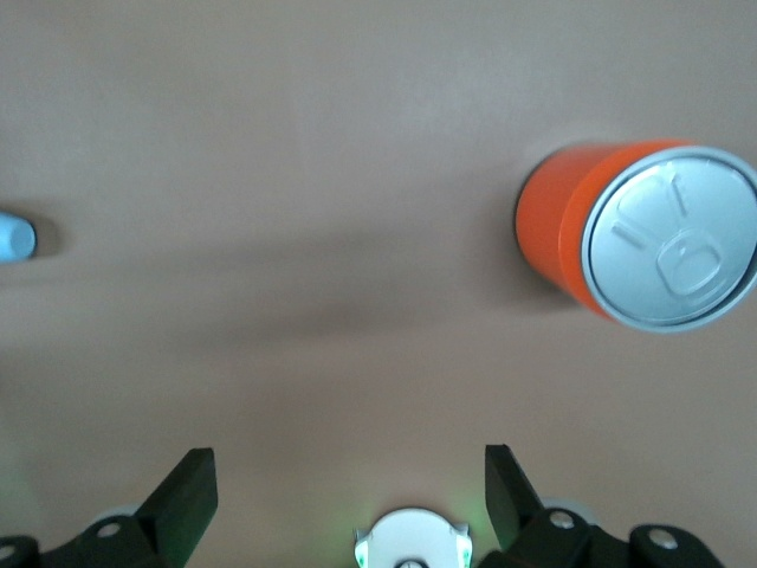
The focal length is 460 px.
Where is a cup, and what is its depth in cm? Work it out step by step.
Location: (15, 239)
Opposite edges: (18, 215), (18, 262)
Size in the image = 262 − 215 = 47 px
Actual size ≈ 6.0 cm
Depth = focal length × actual size ÷ size in the image = 460 × 6.0 ÷ 47 = 58.7 cm
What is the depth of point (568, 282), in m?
0.454
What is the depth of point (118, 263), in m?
0.626
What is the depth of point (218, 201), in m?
0.599
